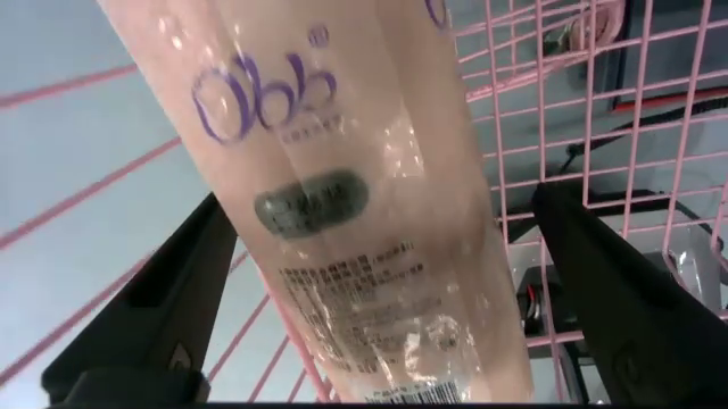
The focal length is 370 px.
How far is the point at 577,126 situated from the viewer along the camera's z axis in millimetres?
705

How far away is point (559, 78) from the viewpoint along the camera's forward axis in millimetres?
675

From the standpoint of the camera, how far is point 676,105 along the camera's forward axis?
2.197ft

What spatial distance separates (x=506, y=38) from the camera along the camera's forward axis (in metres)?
0.669

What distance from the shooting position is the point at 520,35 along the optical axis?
664mm

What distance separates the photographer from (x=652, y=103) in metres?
0.672
